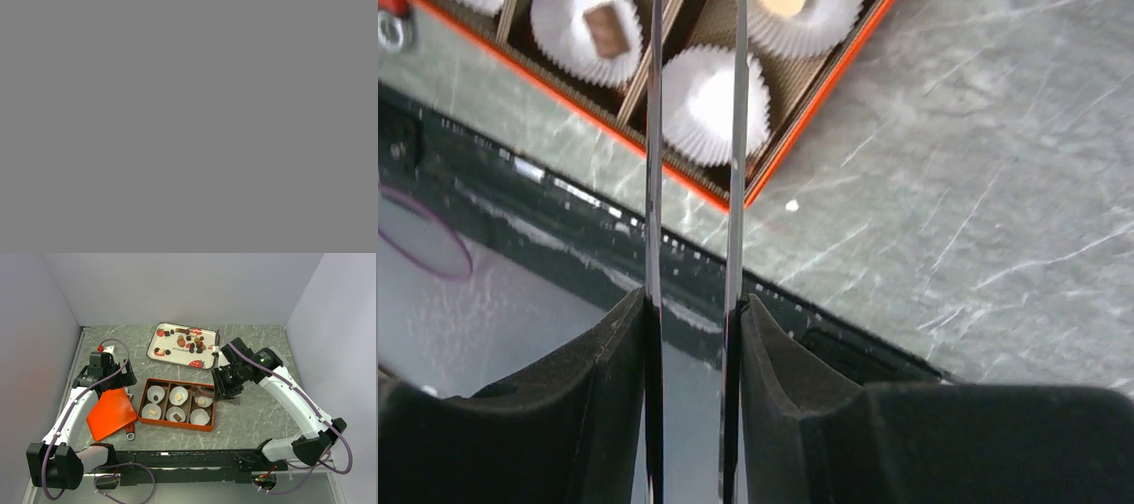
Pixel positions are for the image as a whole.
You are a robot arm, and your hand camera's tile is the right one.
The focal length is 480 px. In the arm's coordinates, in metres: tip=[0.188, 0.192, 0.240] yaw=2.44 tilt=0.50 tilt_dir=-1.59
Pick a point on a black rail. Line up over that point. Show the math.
Black rail: at (569, 219)
Where the gripper would land: (797, 142)
Gap right in the image ≈ -0.218 m
Gap up in the image ≈ -0.109 m
Image right, in the arm's axes = (cos(yaw), sin(yaw)) = (cos(2.44), sin(2.44)) = (-0.764, 0.645)
Image up, in the arm's axes = (-sin(yaw), cos(yaw)) = (-0.645, -0.764)
Move = gap right × image right + gap up × image up = -0.218 × (-0.764, 0.645) + (-0.109) × (-0.645, -0.764) = (0.237, -0.057) m
Goal = tip + move = (0.188, 0.192) + (0.237, -0.057) = (0.425, 0.135) m
Distance to move = √(0.237² + (-0.057)²) = 0.244 m
Lined up before moving (within 0.02 m)? 0.244 ≥ 0.02, so no
